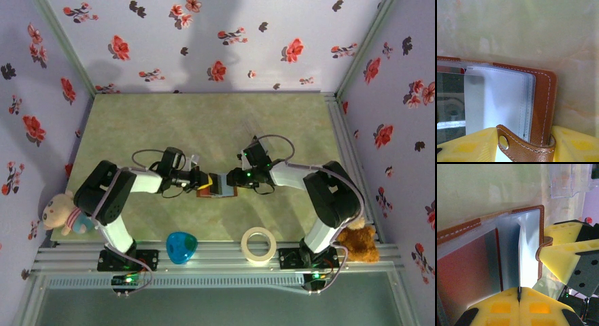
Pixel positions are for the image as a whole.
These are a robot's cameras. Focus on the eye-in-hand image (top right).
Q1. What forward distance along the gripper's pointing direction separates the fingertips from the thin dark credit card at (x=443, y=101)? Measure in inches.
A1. ~1.0 inches

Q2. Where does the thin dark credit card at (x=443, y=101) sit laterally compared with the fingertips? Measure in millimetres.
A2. left 70 millimetres

